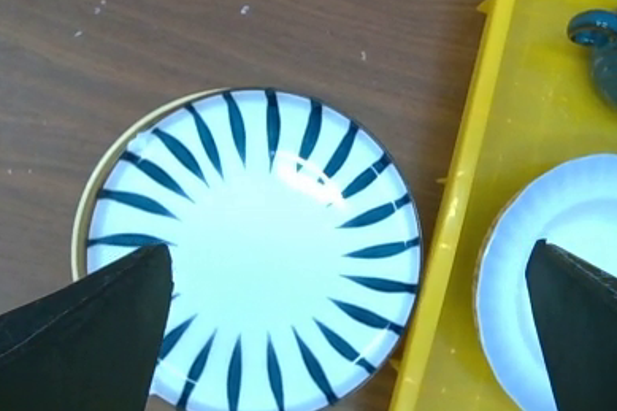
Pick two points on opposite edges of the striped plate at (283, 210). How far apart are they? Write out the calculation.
Actual size ≈ 20.6 cm
Opposite edges: (167, 109), (347, 395)
Size in the image = √((347 − 167)² + (395 − 109)²) = 338 px
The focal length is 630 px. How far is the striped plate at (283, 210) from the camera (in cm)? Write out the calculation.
Depth = focal length × actual size ÷ size in the image = 630 × 20.6 ÷ 338 = 38.4 cm
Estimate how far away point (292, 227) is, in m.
0.391
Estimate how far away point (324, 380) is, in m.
0.380
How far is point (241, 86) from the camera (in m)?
0.417
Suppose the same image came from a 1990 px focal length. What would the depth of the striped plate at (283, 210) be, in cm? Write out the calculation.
Depth = focal length × actual size ÷ size in the image = 1990 × 20.6 ÷ 338 = 121.3 cm
